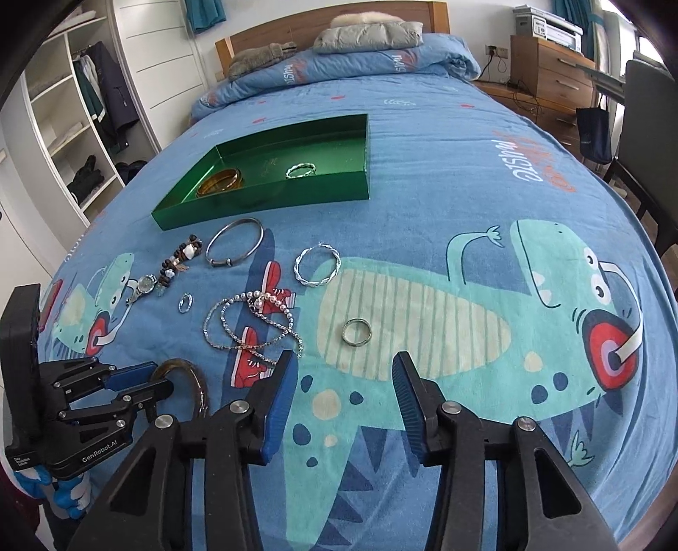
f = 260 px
distance from camera to the spot at pixel column 304, row 338:
18 centimeters
the spot at pixel column 340, row 464 distance to camera:
13 centimeters
direct distance the spot at pixel column 340, row 464–the spot at pixel column 366, row 499:
3 centimeters
the spot at pixel column 523, row 299/the spot at pixel column 481, row 165 farther from lens:
the spot at pixel column 481, row 165
